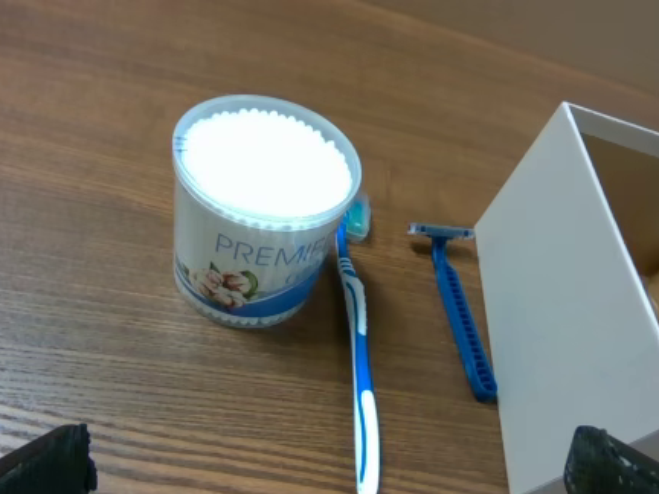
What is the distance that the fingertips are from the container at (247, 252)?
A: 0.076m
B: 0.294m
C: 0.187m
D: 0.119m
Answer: D
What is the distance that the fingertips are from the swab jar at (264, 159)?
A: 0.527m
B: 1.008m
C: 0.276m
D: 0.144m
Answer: D
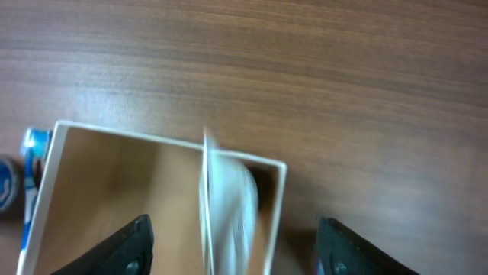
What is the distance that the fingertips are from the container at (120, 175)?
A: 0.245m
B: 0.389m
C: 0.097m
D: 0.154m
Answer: A
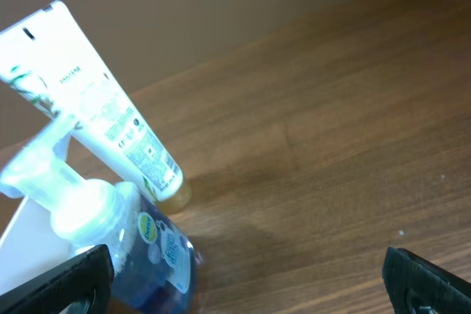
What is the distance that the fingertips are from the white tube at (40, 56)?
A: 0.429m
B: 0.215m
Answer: B
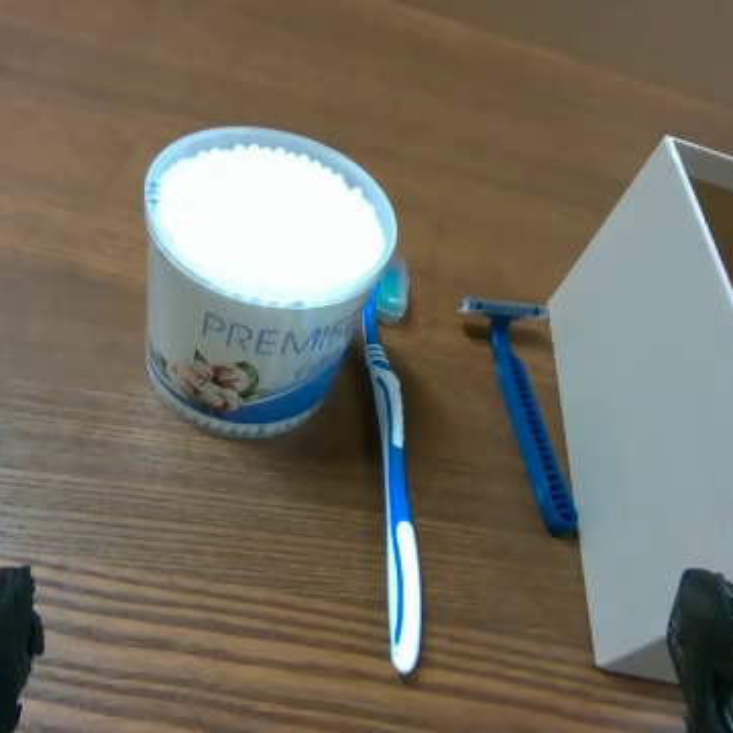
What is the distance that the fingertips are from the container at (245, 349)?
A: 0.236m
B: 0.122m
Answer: B
